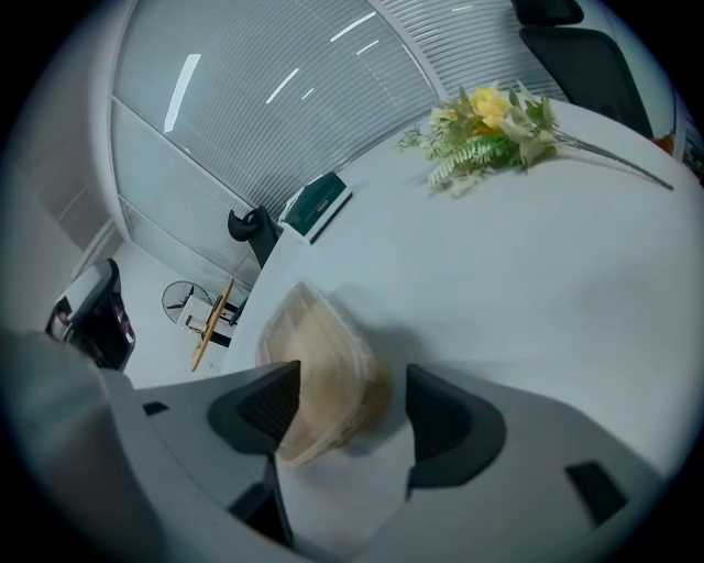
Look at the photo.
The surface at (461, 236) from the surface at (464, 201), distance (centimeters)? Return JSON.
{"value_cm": 5.4}
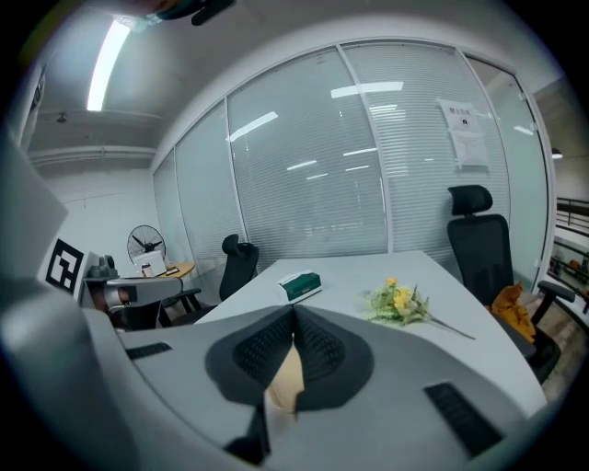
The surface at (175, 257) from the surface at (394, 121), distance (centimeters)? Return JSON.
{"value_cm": 311.3}
